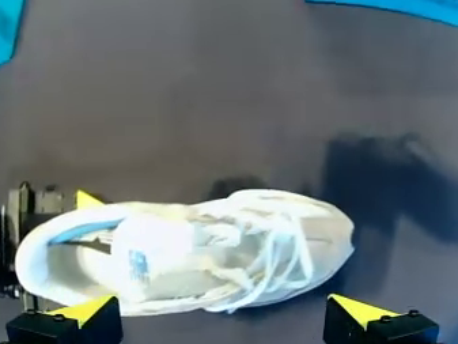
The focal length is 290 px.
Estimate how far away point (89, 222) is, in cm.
20.0
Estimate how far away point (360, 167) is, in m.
0.300
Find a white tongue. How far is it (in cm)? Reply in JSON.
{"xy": [165, 254], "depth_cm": 18.9}
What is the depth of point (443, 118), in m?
0.312
